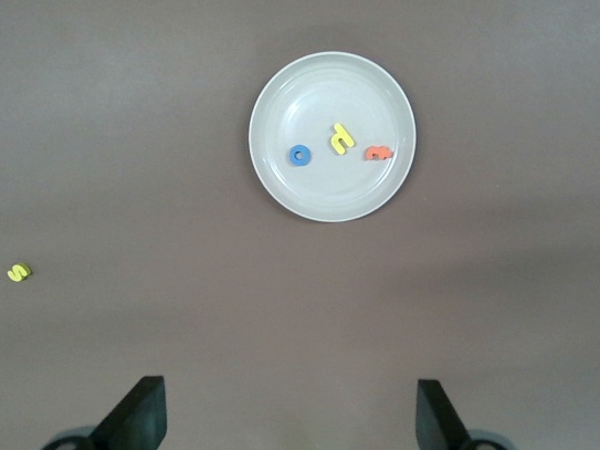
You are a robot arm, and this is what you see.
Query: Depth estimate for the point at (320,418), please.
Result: Maybe 62.7 cm.
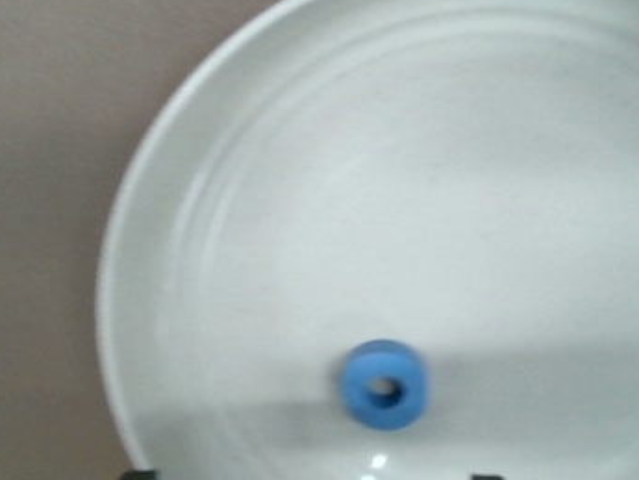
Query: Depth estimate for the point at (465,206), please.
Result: Maybe 18.4 cm.
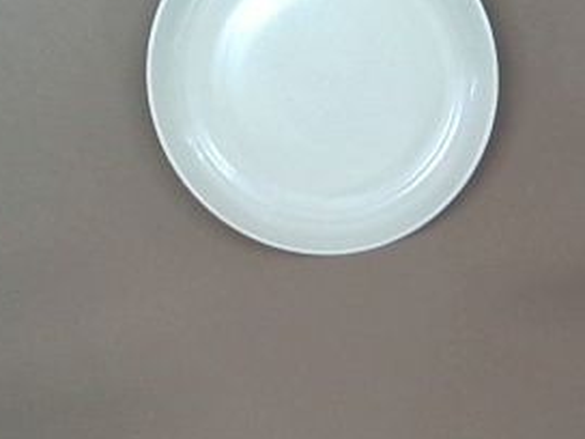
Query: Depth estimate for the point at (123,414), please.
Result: Maybe 57.3 cm.
